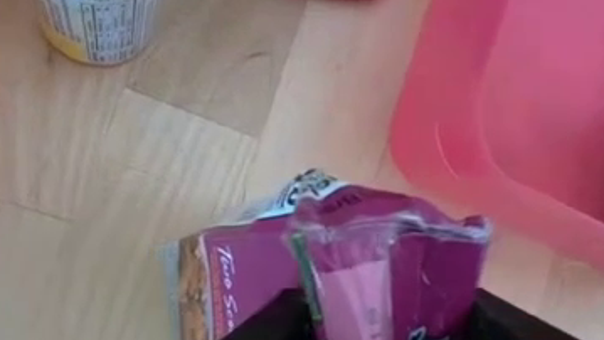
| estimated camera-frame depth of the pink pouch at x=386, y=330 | 8.0cm |
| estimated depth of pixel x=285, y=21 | 20.3cm |
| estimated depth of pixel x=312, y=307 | 8.0cm |
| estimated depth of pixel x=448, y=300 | 8.8cm |
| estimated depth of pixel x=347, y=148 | 20.6cm |
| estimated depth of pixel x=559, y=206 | 14.8cm |
